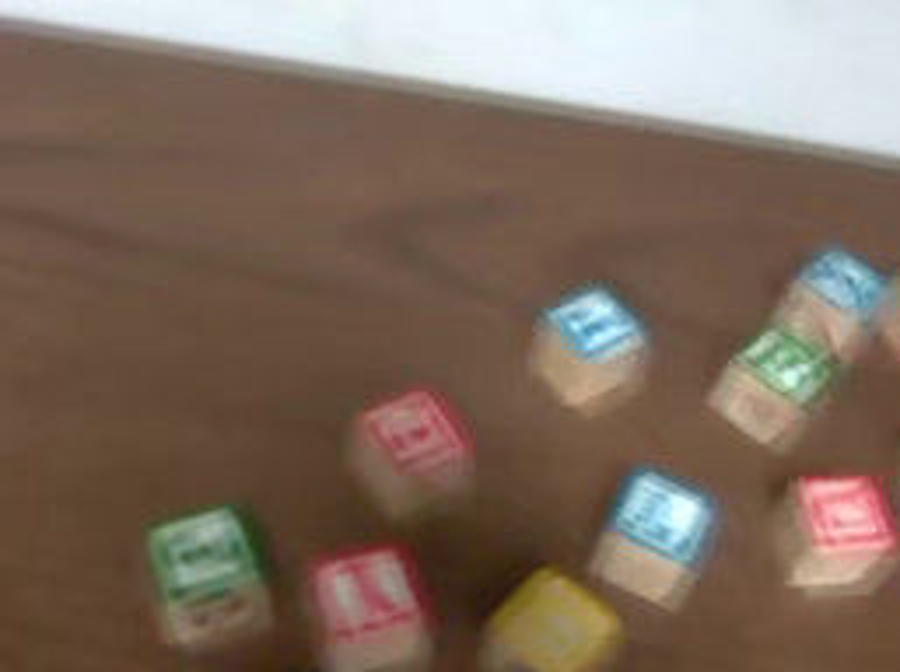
Measured across, the yellow block at (555,631) comes to 0.04 metres.
